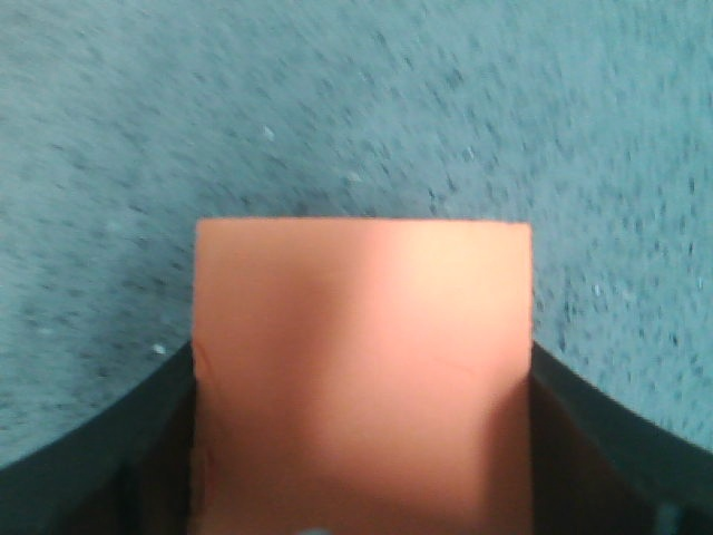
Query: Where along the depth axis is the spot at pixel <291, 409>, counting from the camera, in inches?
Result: 3.8
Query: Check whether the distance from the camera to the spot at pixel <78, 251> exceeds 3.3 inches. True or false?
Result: true
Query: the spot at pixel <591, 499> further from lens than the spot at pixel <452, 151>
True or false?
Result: false
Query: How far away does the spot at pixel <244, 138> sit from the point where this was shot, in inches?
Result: 7.2
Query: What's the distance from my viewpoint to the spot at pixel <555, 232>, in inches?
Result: 6.9
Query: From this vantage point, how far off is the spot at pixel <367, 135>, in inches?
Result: 7.2
